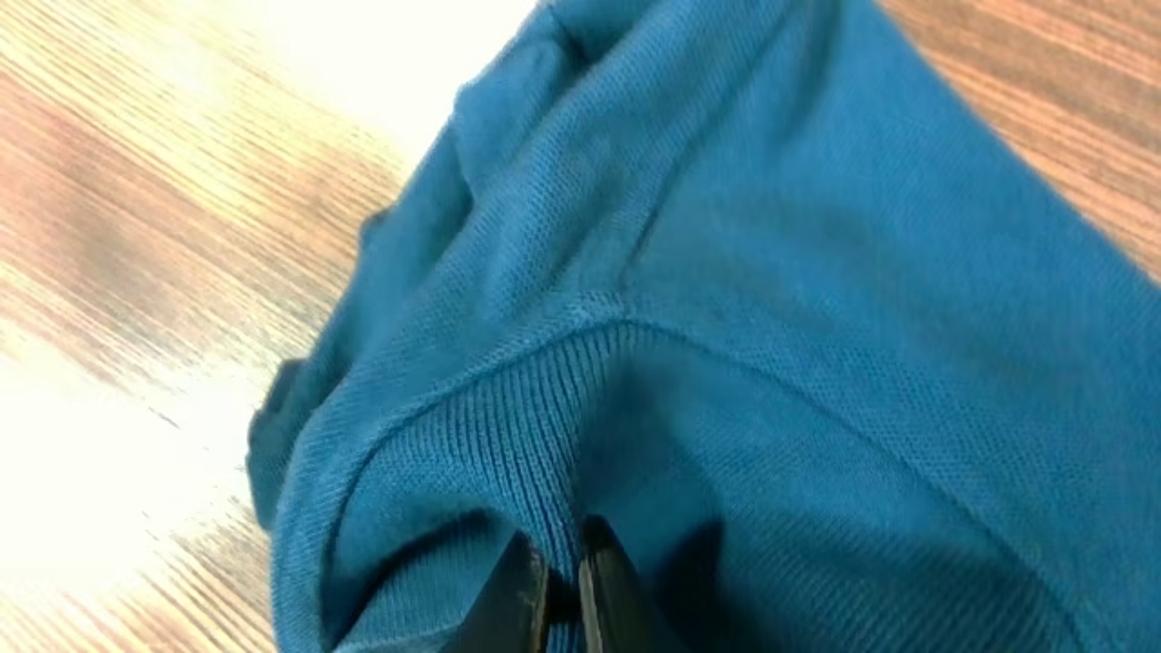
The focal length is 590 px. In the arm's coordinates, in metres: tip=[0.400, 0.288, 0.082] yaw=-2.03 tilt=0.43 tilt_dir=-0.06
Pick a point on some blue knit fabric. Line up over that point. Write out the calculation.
Blue knit fabric: pixel (844, 269)
Going straight down, the gripper lands at: (626, 427)
Gap right in the picture: about 0.058 m
Gap up in the picture: about 0.048 m
Picture right, in the arm's axes = (cos(yaw), sin(yaw)) = (cos(-2.03), sin(-2.03)) = (-0.443, -0.896)
Picture up, in the arm's axes = (-sin(yaw), cos(yaw)) = (0.896, -0.443)
Move = gap right * picture right + gap up * picture up = 0.058 * (-0.443, -0.896) + 0.048 * (0.896, -0.443) = (0.017, -0.073) m
New position = tip + move = (0.400, 0.288) + (0.017, -0.073) = (0.417, 0.215) m
Length of the move = sqrt(0.017^2 + (-0.073)^2) = 0.075 m
Lined up to begin with (within 0.02 m)? 0.075 >= 0.02, so no
